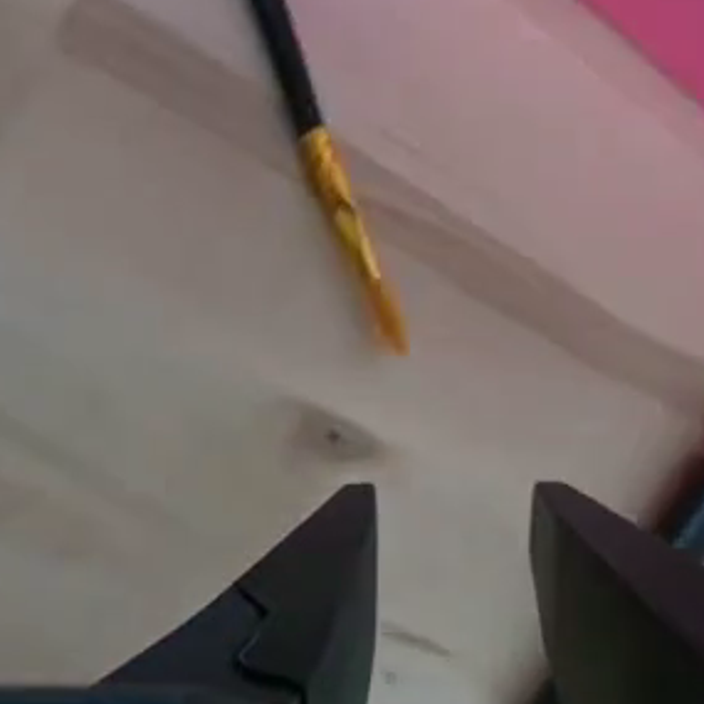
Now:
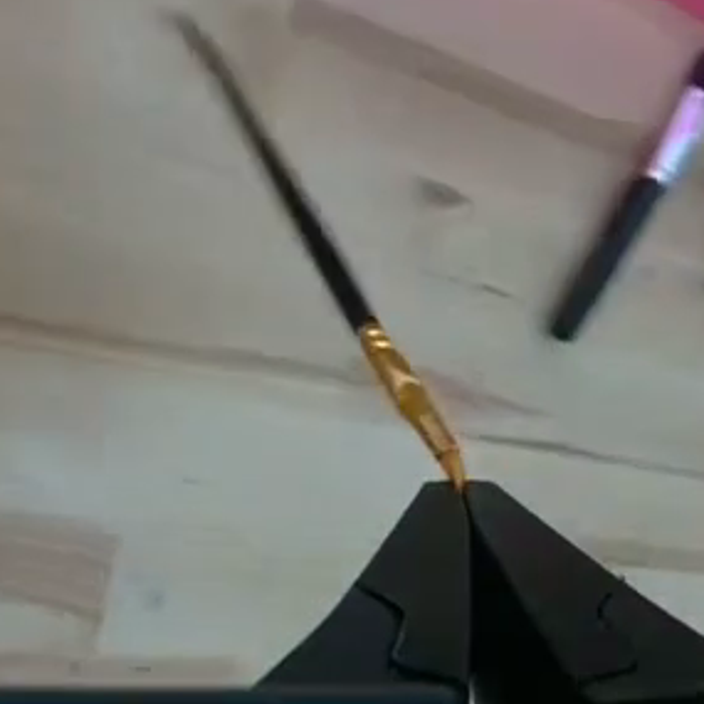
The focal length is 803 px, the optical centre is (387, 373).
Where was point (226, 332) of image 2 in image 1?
out of view
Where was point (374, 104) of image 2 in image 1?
[224, 241]
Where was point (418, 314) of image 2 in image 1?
hidden
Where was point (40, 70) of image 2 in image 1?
out of view
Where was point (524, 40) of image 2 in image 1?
[542, 184]
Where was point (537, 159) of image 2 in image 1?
[537, 397]
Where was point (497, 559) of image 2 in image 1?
on the gripper
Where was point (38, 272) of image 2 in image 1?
out of view
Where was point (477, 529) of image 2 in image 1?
on the gripper
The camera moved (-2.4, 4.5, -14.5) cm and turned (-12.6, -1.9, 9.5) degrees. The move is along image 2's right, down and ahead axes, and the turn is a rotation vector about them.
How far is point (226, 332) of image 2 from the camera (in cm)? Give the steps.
Match in image 1: out of view, so can't triangulate
Estimated depth ≈ 25.6 cm
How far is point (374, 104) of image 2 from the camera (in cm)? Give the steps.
Match in image 1: (224, 241)
Lens distortion: small
With the camera's turn undone = (224, 241) rotated by (12.6, 1.9, -9.5) degrees = (207, 81)
Parallax in x = 207 - 374 = -167 px
Pixels from centre = 207 - 387 = -180 px
Depth = (focal length · move right - pixels from centre · move ahead) / parallax = (803 · (-2.4) - (-180) · (-14.5)) / (-167) = (-1927.2 - 2610) / (-167) = -4537.2 / (-167) = 27.2 cm
